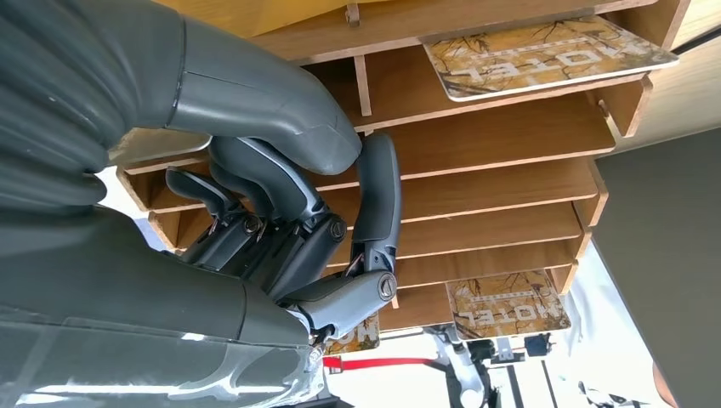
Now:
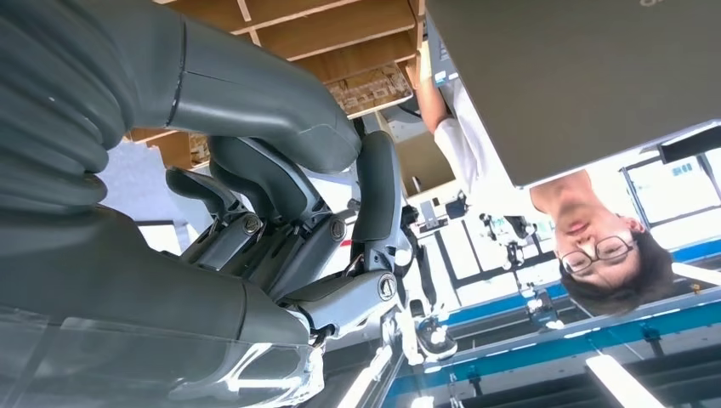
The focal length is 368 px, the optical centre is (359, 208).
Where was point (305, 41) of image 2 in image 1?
[439, 235]
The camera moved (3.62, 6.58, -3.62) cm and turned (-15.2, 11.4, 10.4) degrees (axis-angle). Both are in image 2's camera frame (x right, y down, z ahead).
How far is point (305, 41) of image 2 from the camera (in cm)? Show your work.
Same point in image 1: (439, 235)
Lens distortion: small
Without the rotation = (439, 235) rotated by (15.2, -11.4, -10.4) degrees = (360, 129)
Disparity in y = 129 - 41 = 88 px
Pixels from centre = 129 - 208 = -79 px
Depth = (focal length * move down - pixels from centre * move ahead) / disparity = (368 * 6.58 - (-79) * (-3.62)) / 88 = (2421.44 - 285.98) / 88 = 2135.46 / 88 = 24.3 cm
